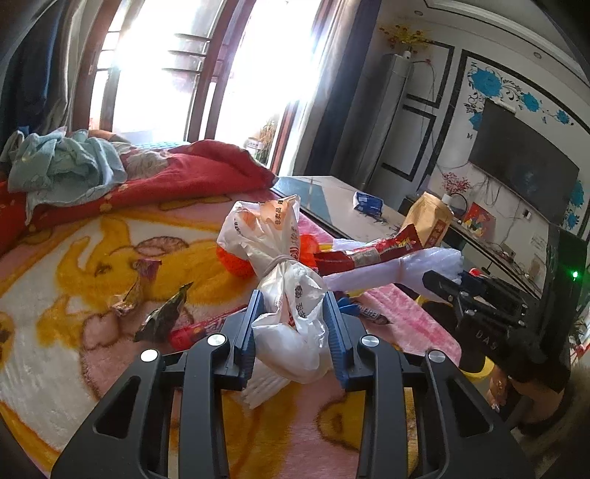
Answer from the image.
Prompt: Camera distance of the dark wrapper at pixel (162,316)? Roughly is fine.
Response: About 163 mm from the camera.

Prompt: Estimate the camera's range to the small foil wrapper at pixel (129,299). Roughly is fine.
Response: The small foil wrapper at pixel (129,299) sits about 199 mm away.

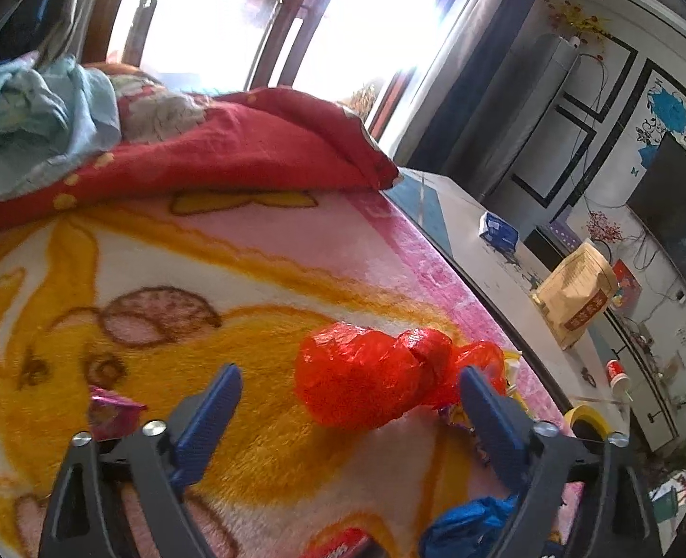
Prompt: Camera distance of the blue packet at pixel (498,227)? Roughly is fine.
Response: About 907 mm from the camera.

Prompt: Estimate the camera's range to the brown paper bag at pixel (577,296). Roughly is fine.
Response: The brown paper bag at pixel (577,296) sits about 583 mm away.

